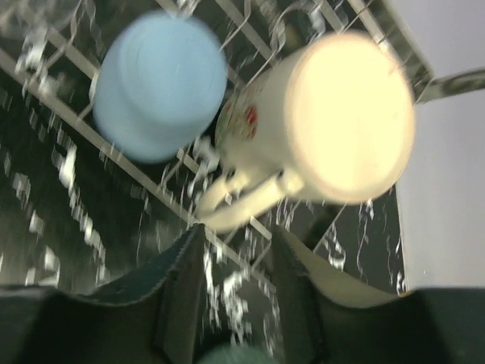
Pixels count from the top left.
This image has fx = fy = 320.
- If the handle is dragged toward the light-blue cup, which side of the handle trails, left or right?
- right
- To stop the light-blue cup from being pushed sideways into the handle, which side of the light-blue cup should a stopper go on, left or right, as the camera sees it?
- right
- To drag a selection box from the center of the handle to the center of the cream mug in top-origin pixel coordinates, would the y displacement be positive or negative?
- negative
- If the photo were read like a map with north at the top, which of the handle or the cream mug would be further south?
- the handle
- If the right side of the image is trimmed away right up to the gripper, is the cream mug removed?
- yes
